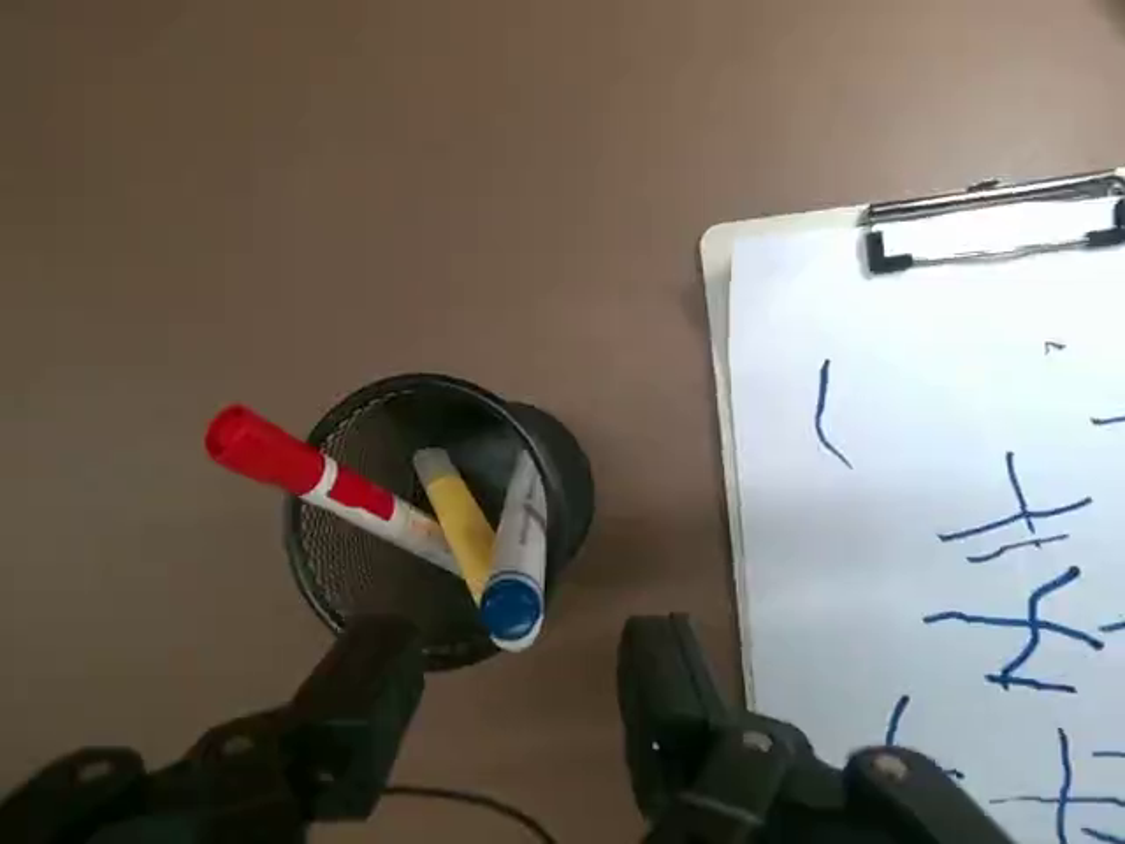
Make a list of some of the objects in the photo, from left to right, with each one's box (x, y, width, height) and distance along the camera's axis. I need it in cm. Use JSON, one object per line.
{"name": "red marker", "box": [206, 404, 255, 173], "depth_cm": 18.1}
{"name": "yellow highlighter", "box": [413, 448, 81, 155], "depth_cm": 22.4}
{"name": "blue marker", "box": [480, 452, 67, 199], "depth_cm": 17.3}
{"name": "white clipboard", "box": [700, 167, 425, 489], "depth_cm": 28.4}
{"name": "white paper sheet", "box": [728, 229, 397, 615], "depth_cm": 26.8}

